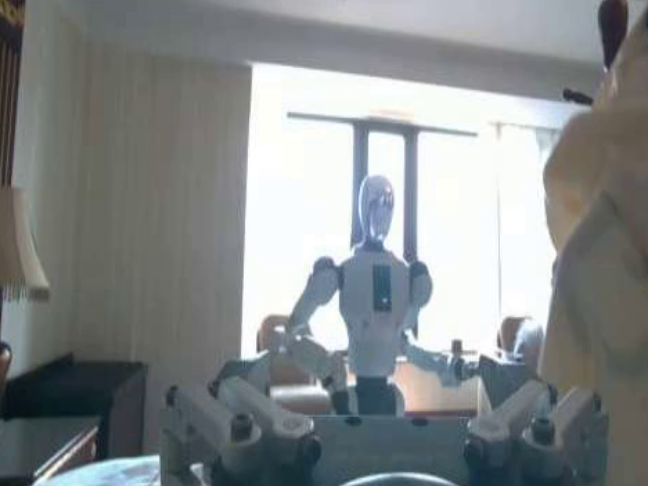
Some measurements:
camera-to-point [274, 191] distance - 4.45 m
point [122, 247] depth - 3.27 m
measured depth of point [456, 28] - 3.31 m
